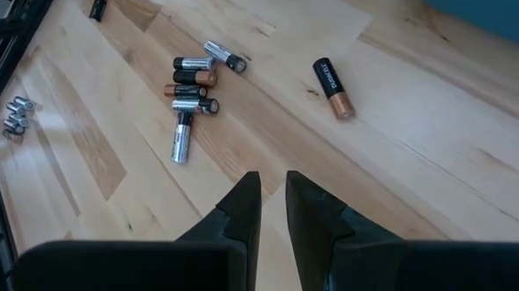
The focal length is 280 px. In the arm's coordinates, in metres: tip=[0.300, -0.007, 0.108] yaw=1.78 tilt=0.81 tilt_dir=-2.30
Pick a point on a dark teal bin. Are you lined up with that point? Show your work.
Dark teal bin: at (485, 4)
Going straight down, the gripper lands at: (342, 198)
Gap right in the picture ≈ 0.092 m
Gap up in the picture ≈ 0.096 m
Picture right, in the arm's axes = (cos(yaw), sin(yaw)) = (cos(1.78), sin(1.78)) = (-0.208, 0.978)
Picture up, in the arm's axes = (-sin(yaw), cos(yaw)) = (-0.978, -0.208)
Move = gap right × picture right + gap up × picture up = 0.092 × (-0.208, 0.978) + 0.096 × (-0.978, -0.208) = (-0.113, 0.070) m
Goal = tip + move = (0.300, -0.007) + (-0.113, 0.070) = (0.187, 0.063) m
Length of the move = √((-0.113)² + 0.070²) = 0.133 m
Lined up (within 0.02 m)? 0.133 ≥ 0.02, so no
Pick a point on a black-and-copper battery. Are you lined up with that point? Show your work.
Black-and-copper battery: at (330, 81)
Going straight down, the gripper lands at: (342, 198)
Gap right in the picture ≈ 0.002 m
Gap up in the picture ≈ 0.083 m
Picture right, in the arm's axes = (cos(yaw), sin(yaw)) = (cos(1.78), sin(1.78)) = (-0.208, 0.978)
Picture up, in the arm's axes = (-sin(yaw), cos(yaw)) = (-0.978, -0.208)
Move = gap right × picture right + gap up × picture up = 0.002 × (-0.208, 0.978) + 0.083 × (-0.978, -0.208) = (-0.082, -0.015) m
Goal = tip + move = (0.300, -0.007) + (-0.082, -0.015) = (0.218, -0.022) m
Length of the move = √((-0.082)² + (-0.015)²) = 0.083 m
Lined up (within 0.02 m)? 0.083 ≥ 0.02, so no
